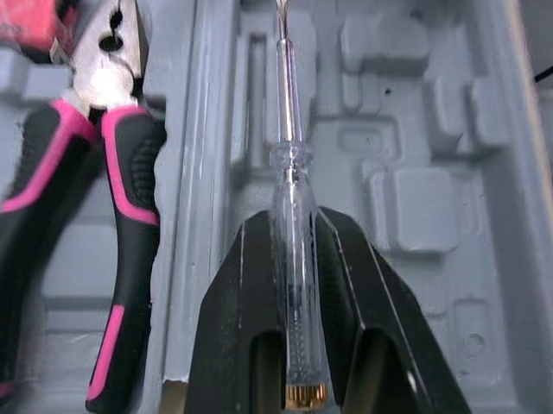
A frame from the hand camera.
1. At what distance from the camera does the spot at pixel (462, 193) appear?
135 mm.
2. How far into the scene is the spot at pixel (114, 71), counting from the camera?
125 mm.
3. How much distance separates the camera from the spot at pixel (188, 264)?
106 mm.
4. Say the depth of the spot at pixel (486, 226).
132 mm.
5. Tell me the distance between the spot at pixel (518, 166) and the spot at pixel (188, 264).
124 mm.
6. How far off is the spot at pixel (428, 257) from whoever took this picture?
121 mm.
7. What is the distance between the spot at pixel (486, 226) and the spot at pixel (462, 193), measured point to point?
16 mm.
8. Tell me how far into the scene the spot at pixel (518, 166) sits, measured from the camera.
122 mm.
